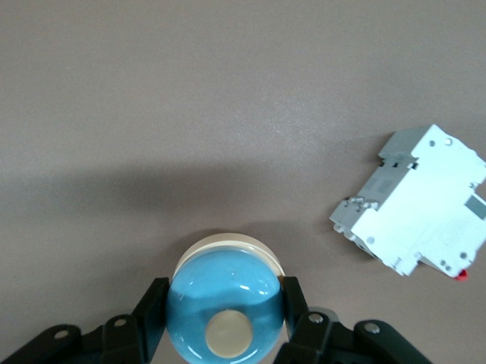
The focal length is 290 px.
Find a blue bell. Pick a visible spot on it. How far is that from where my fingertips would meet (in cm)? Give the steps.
Where the fingertips would meet: pixel (225, 290), depth ≈ 16.4 cm
Blue bell: pixel (226, 305), depth ≈ 12.6 cm
Forward = object depth - fingertip depth = 12.6 - 16.4 = -3.8 cm
Right of the fingertips ≈ 0.3 cm
Down from the fingertips ≈ -0.7 cm
Total distance = √(forward² + right² + down²) = √((-3.8)² + 0.3² + (-0.7)²) = 3.9 cm
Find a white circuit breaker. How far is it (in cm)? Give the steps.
Pixel: (414, 202)
Edges: (384, 263), (467, 147)
Apparent span = √((467 - 384)² + (263 - 147)²) = 143 px
True span ≈ 7.6 cm
Depth = focal length · true span / apparent span = 290 · 7.6 / 143 = 15.4 cm
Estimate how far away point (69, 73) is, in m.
0.17
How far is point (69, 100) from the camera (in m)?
0.17
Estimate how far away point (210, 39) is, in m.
0.18
